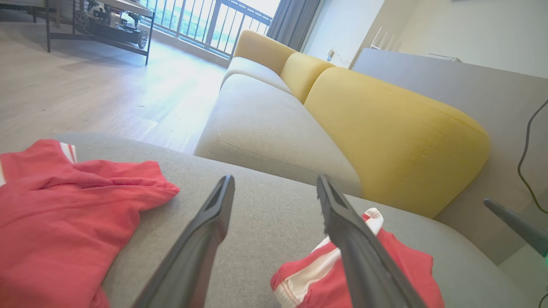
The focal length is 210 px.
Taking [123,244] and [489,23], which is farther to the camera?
[489,23]

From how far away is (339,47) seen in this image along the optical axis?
2.051 metres

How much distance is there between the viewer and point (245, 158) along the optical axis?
1.956 feet

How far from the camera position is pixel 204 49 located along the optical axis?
132.18 inches

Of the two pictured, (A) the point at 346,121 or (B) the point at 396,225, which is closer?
(B) the point at 396,225

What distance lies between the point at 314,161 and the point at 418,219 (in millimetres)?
336

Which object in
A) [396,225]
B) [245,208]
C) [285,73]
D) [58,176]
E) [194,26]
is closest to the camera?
[58,176]

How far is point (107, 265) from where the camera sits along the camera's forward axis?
0.553ft

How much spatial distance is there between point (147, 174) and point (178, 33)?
3851 mm

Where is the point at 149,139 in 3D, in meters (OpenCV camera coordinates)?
(-0.606, -0.113, 1.009)

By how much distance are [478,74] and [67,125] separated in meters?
1.704

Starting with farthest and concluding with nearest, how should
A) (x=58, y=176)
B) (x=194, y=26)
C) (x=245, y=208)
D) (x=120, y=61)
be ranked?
(x=194, y=26)
(x=120, y=61)
(x=245, y=208)
(x=58, y=176)

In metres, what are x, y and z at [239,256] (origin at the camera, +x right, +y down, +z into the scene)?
(-0.042, 0.112, 0.247)

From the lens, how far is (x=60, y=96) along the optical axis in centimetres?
99.3

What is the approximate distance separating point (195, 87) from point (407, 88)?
5.566 feet

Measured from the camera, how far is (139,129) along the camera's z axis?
41.27 inches

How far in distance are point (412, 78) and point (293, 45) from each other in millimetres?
2675

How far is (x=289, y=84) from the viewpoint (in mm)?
2090

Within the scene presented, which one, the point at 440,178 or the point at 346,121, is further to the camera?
the point at 346,121

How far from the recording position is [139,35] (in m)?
2.219

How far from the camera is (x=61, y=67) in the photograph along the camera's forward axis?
1.242 meters

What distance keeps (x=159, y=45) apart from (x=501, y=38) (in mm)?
3416

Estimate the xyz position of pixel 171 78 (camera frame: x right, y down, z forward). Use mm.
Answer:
(-946, -782, 1908)
